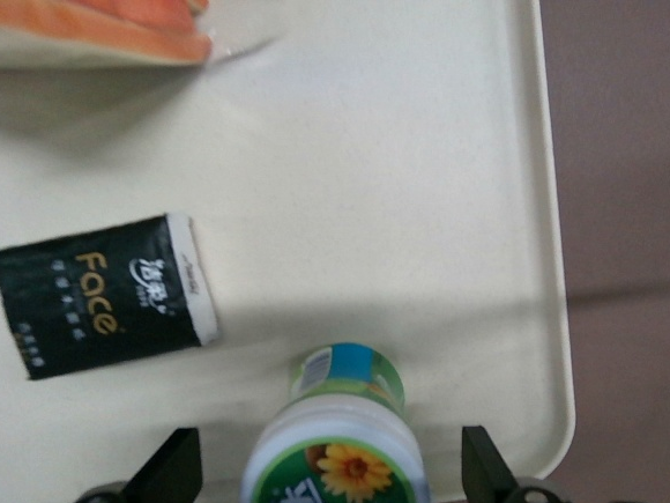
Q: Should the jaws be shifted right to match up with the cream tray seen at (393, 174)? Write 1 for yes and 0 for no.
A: 1
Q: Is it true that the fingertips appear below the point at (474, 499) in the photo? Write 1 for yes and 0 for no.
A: 0
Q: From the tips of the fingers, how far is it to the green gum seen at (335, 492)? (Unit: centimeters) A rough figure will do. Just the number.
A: 3
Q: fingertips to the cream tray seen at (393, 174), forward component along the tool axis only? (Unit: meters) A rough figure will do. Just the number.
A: 0.05
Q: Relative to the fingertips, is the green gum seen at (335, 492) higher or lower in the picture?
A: lower
